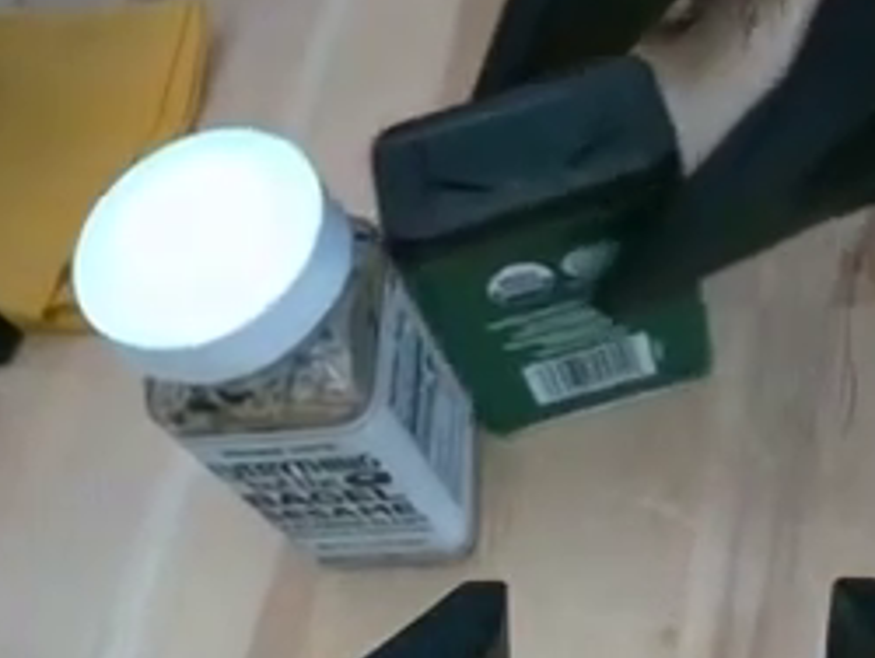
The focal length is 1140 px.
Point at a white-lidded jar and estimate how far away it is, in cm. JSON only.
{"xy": [243, 295], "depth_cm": 18.0}
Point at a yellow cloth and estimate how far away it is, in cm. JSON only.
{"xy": [75, 96], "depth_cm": 35.9}
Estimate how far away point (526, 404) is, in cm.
26.7
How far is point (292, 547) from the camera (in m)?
0.281
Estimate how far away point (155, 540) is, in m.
0.291
